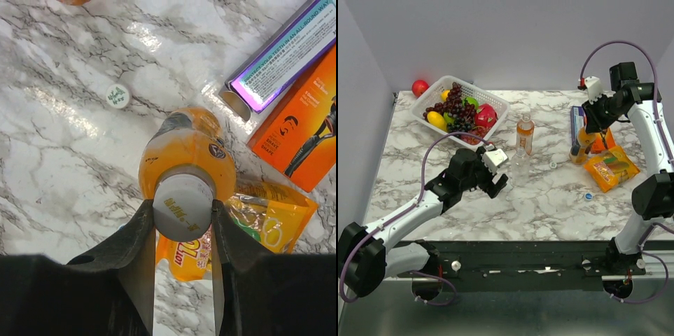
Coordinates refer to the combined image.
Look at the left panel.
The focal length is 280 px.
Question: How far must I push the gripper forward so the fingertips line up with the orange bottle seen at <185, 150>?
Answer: 32 millimeters more.

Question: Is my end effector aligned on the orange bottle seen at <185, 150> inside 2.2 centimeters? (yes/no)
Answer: Yes.

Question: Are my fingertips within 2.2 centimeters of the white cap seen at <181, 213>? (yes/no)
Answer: Yes.

